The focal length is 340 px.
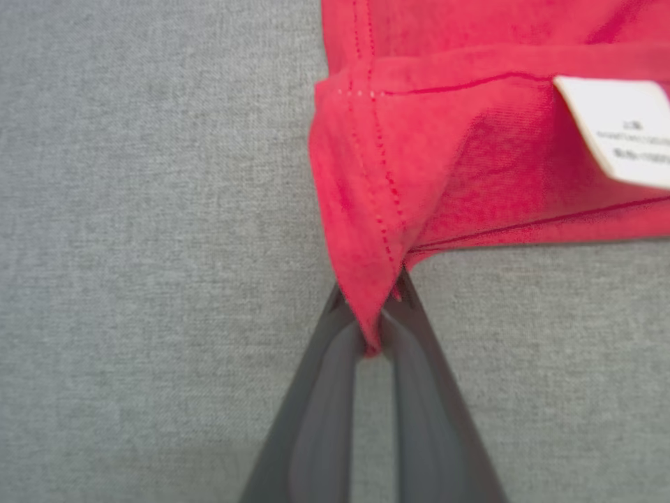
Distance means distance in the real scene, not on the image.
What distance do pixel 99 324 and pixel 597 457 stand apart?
0.16 metres

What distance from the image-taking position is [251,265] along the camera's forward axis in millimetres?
109

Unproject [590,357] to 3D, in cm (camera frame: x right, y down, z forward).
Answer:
(7.5, 3.1, 9.3)

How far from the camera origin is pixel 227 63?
4.68 inches

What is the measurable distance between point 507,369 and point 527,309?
0.02 m

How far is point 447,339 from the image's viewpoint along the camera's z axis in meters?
0.10

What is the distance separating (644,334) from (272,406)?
0.370 feet

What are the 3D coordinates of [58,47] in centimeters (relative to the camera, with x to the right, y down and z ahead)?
(-11.0, -8.1, 13.5)

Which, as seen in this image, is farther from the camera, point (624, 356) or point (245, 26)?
point (245, 26)

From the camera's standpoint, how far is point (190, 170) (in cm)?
11.5

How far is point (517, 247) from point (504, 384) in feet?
0.13

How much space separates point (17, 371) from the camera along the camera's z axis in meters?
0.12

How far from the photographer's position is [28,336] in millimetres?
119

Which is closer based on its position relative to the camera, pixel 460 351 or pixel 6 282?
pixel 460 351

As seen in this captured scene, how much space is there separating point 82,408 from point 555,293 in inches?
6.04

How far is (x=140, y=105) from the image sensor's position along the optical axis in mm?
122

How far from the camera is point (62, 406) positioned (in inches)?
4.58

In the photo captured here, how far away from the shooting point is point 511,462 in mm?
99

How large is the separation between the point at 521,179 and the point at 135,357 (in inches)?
5.16

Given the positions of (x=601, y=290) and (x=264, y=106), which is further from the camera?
(x=264, y=106)

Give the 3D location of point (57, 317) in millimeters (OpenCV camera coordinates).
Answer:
(-92, 22, 118)
